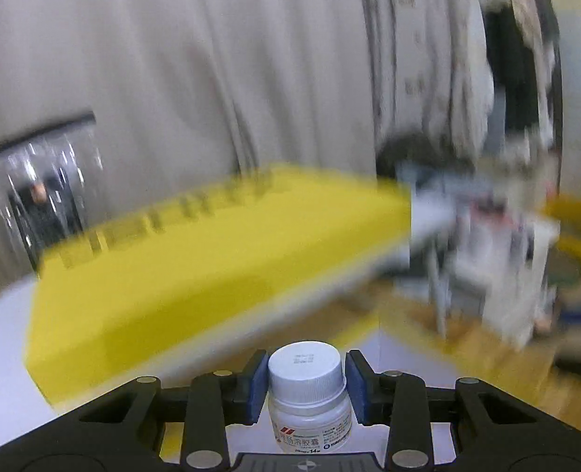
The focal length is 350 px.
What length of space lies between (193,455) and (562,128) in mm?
2850

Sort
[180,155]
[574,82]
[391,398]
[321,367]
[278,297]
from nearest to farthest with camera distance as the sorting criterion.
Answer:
[391,398], [321,367], [278,297], [180,155], [574,82]

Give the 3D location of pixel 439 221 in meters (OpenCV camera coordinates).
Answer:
(0.137, -0.016, 0.304)

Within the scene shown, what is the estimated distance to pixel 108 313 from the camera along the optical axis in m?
0.165

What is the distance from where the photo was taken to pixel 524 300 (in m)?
0.917

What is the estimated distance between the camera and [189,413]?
0.244 feet

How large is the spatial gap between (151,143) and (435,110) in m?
0.797

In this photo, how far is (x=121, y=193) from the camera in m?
0.673

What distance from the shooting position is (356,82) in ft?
2.881

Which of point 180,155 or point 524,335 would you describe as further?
point 524,335

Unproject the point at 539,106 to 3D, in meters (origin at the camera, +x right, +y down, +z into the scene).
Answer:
(1.094, -0.620, 1.205)

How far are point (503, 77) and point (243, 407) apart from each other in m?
1.354

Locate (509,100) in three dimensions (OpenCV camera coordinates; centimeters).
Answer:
(82.0, -54.4, 108.3)

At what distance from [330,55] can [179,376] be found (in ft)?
2.829

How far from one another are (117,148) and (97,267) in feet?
1.680

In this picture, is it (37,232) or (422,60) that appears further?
(422,60)

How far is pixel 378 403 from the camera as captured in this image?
0.090m

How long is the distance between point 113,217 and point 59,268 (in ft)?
1.575

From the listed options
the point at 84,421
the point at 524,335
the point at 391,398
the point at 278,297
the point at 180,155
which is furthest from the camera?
the point at 524,335

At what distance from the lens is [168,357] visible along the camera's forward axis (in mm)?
175

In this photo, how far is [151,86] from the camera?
0.654 metres

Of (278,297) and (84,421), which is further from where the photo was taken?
(278,297)

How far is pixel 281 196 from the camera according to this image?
0.311 metres
